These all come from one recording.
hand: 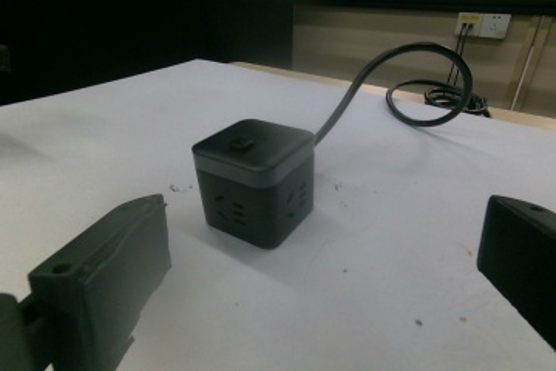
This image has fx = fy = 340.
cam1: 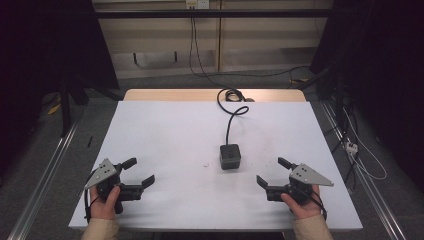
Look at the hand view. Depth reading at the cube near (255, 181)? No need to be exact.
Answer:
Roughly 181 mm from the viewpoint.
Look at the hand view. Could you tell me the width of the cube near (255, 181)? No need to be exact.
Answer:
About 72 mm.
